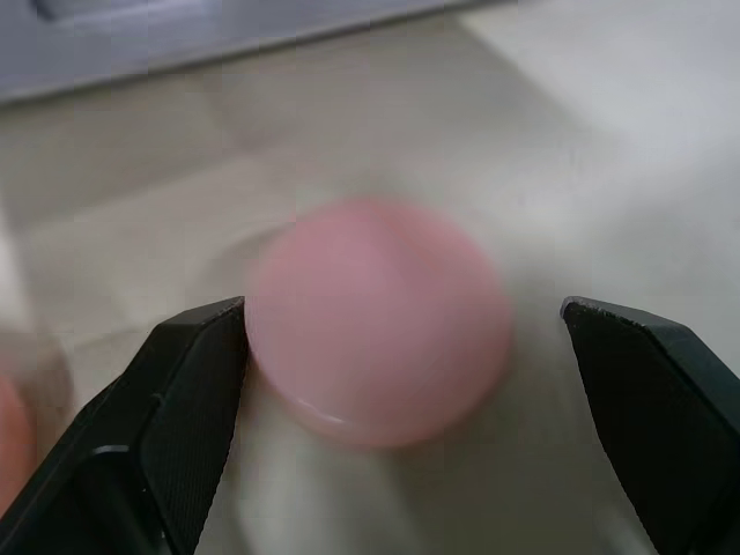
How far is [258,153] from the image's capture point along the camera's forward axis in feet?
0.403

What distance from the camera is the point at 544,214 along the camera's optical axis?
12.1cm

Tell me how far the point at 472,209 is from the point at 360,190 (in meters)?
0.029

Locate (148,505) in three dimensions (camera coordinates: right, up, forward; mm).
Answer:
(-31, -32, 62)

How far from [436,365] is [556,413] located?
0.081 ft

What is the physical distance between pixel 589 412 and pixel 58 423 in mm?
97

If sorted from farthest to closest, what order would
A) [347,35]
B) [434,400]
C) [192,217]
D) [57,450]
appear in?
[347,35] → [192,217] → [434,400] → [57,450]

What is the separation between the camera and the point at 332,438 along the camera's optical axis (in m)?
0.083

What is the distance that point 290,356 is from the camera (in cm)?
8.6

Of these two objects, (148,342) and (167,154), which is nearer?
(148,342)

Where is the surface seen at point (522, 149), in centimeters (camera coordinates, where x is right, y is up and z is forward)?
(4.5, 3.7, 13.6)

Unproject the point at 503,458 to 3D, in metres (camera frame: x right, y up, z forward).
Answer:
(0.024, -0.033, 0.083)

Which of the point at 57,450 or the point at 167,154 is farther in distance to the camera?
the point at 167,154

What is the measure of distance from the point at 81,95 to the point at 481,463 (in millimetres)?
139

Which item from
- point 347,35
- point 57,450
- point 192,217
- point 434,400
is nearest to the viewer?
point 57,450

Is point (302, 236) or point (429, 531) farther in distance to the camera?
point (302, 236)

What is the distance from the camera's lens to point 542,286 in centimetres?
10.5

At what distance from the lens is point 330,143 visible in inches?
5.02

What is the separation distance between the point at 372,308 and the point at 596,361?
1.83 inches

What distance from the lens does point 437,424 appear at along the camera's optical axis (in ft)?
0.277

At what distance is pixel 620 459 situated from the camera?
0.081 metres

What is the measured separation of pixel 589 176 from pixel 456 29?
0.079 metres

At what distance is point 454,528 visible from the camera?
0.077m
